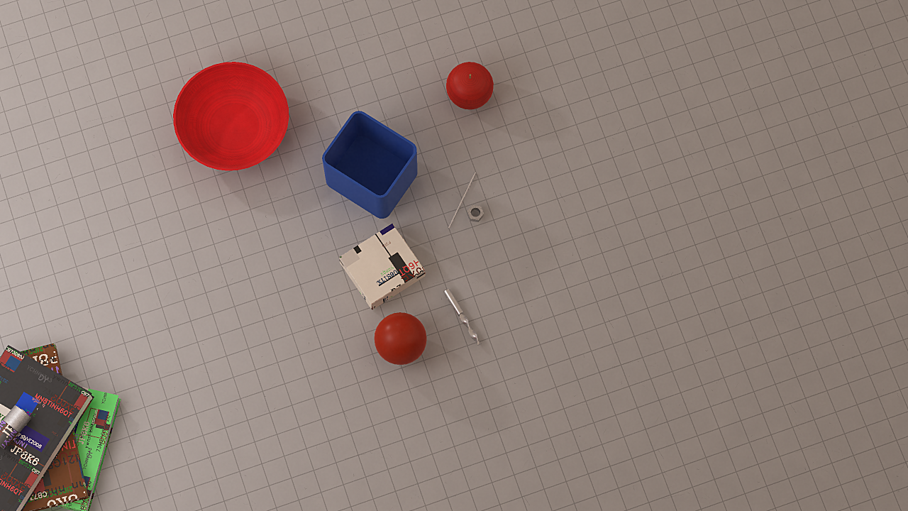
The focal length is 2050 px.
**Question:** At what distance from the camera does the ball near [400, 338] appear, in feet?
**Answer:** ~8 ft

**Question:** Range to the bowl near [230, 116], in feet?
**Answer:** ~9 ft

**Question:** How far away from the viewer does the bin near [370, 164] sit, in feet?
**Answer:** ~9 ft

